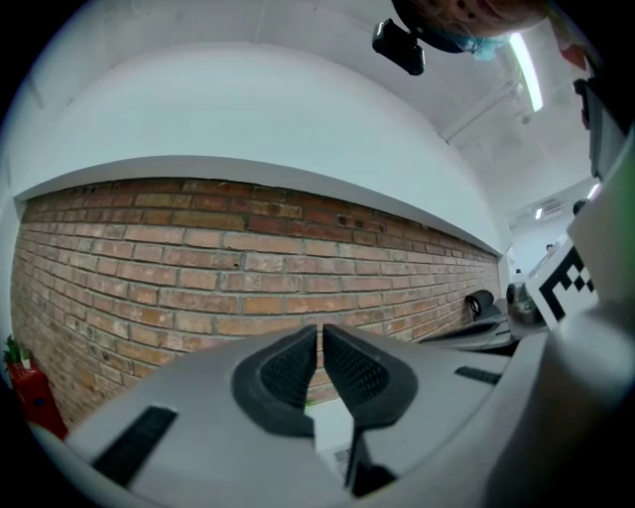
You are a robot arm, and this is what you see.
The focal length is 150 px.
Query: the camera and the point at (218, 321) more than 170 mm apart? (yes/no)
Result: yes
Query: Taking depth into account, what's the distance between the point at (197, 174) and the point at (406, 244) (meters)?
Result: 0.826 m
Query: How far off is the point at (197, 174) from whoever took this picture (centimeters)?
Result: 32.4 cm
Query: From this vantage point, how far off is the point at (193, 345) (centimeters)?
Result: 28.6 cm
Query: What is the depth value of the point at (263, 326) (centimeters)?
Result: 36.5 cm
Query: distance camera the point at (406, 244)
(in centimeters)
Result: 63.4 cm
